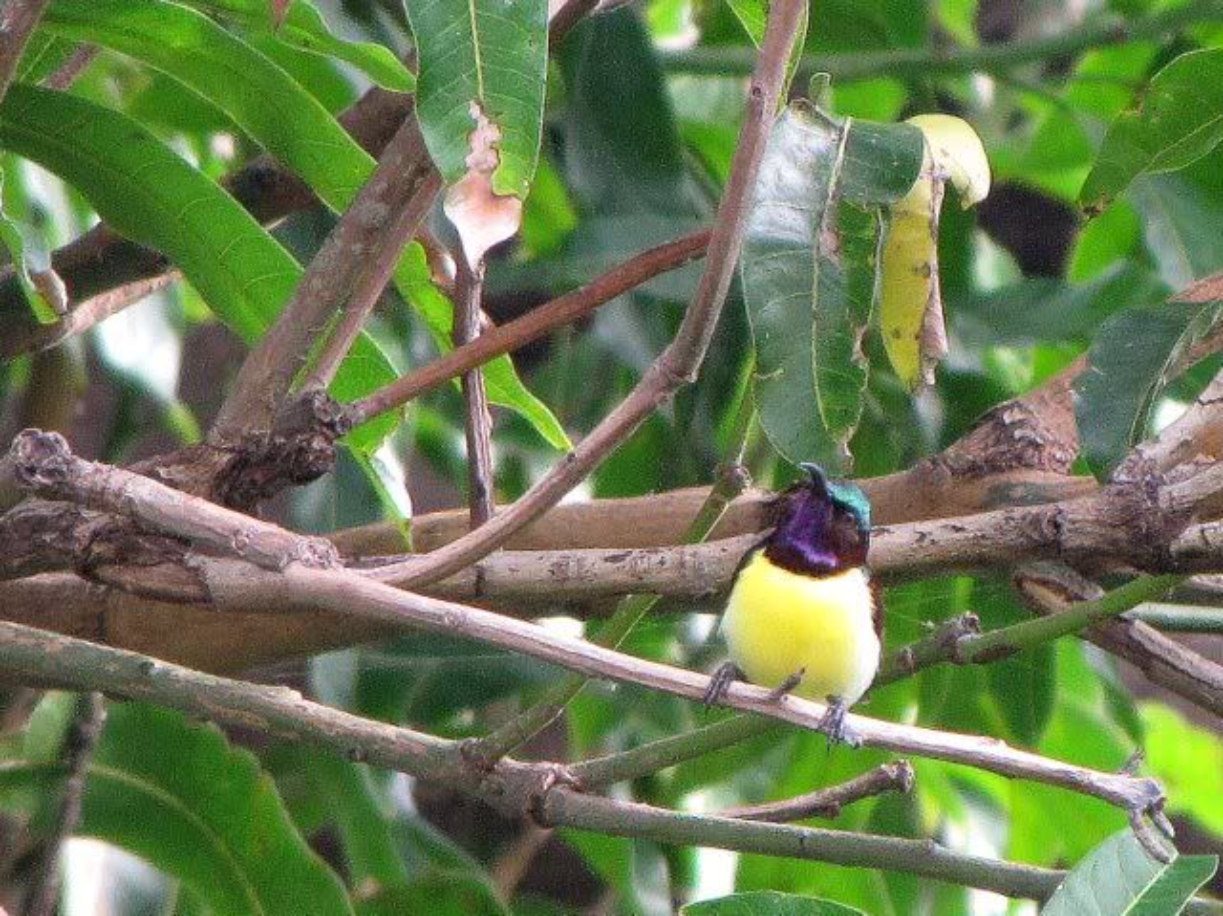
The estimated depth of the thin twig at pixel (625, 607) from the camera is 28.4 inches.
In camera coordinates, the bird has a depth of 30.4 inches.
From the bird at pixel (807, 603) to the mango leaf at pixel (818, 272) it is 5.1 inches.
